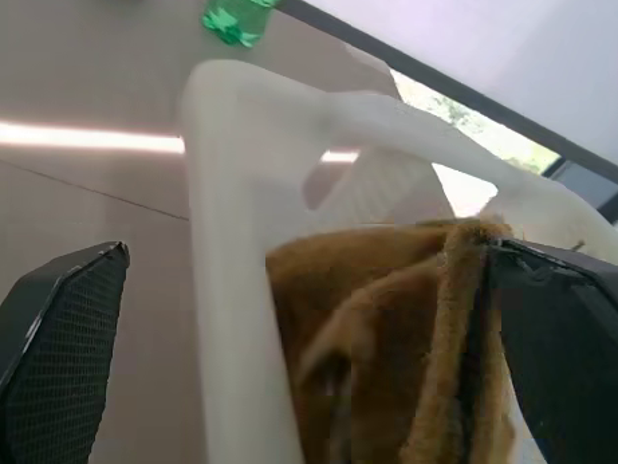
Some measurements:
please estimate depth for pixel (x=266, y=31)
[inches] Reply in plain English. Maybe 22.1 in.
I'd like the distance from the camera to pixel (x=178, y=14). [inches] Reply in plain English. 19.2 in or so.
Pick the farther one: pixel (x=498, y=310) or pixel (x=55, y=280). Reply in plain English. The more distant is pixel (x=498, y=310).
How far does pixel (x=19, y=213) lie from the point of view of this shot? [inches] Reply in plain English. Somewhere near 9.7 in.
